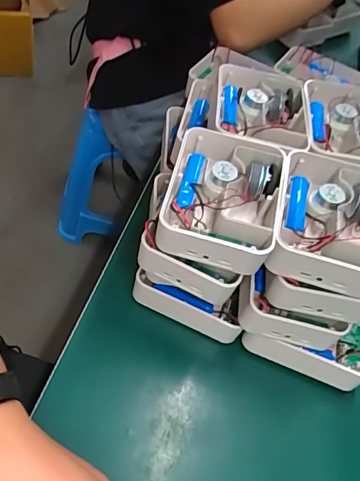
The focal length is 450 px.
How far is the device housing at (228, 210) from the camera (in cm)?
42.4
